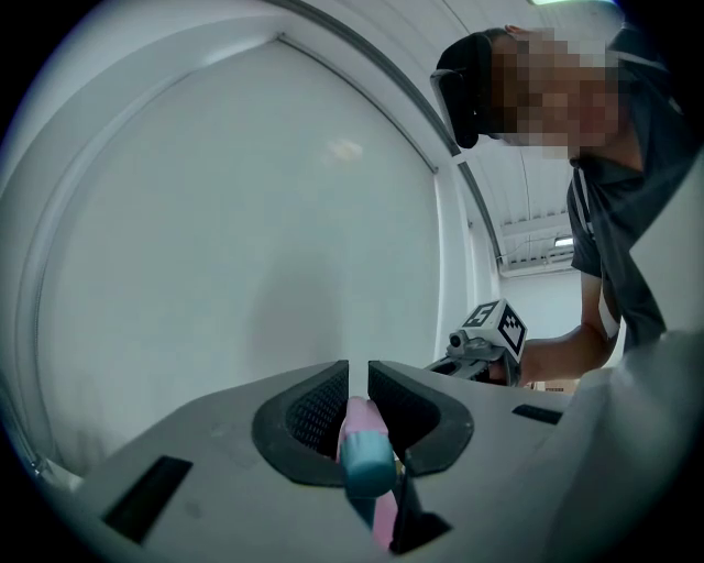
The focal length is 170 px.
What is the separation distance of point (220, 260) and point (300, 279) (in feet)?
0.63

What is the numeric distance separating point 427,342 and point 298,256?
772 millimetres

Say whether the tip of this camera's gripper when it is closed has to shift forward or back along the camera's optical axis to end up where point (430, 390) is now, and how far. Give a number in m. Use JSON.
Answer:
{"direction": "back", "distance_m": 0.043}

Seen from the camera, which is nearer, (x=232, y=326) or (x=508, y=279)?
(x=232, y=326)

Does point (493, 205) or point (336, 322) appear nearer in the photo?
point (336, 322)

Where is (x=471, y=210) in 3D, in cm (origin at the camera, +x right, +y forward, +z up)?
(146.2, 172.9, 89.0)

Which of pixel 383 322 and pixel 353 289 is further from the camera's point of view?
pixel 383 322

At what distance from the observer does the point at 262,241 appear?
0.36 metres

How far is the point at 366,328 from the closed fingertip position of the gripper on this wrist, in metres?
0.44

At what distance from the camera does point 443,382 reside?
73 millimetres

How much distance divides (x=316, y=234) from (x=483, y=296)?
1991mm

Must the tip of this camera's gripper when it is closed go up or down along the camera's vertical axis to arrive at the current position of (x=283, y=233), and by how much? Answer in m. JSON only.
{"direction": "up", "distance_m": 0.175}

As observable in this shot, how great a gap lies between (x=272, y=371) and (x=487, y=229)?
3.17 meters

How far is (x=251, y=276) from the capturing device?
0.34 meters

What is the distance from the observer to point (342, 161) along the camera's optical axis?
55.1cm

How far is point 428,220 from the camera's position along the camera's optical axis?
98.4cm

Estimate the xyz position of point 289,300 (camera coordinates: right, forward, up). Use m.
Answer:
(-0.157, 0.388, -0.047)

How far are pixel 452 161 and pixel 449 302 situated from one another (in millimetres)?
1328

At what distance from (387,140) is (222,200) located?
3.208ft

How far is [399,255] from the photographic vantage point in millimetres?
710

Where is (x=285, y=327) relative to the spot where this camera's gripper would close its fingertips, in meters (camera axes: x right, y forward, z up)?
(-0.172, 0.264, -0.056)

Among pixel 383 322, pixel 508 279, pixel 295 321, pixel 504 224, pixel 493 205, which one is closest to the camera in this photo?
pixel 295 321

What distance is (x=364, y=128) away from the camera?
0.68 m

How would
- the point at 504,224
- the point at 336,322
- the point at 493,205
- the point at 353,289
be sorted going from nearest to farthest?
the point at 336,322
the point at 353,289
the point at 493,205
the point at 504,224

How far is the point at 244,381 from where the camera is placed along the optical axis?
295mm

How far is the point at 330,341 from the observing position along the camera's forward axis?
448mm

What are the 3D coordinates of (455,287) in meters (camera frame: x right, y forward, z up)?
(0.629, 0.933, -0.037)
